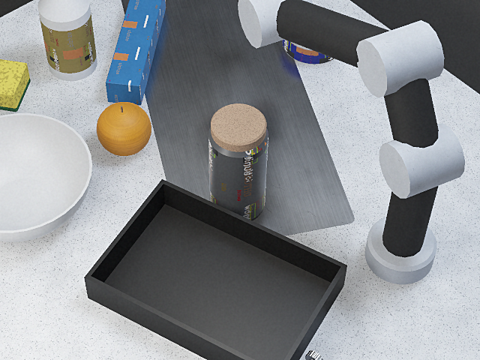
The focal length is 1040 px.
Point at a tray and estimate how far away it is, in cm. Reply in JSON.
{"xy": [214, 280], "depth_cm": 120.9}
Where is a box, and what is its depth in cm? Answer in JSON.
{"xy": [135, 51], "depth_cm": 139.0}
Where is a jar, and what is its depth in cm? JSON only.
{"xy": [238, 160], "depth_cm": 115.9}
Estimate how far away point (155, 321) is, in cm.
114.5
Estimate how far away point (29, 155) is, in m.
1.304
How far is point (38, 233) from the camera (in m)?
1.188
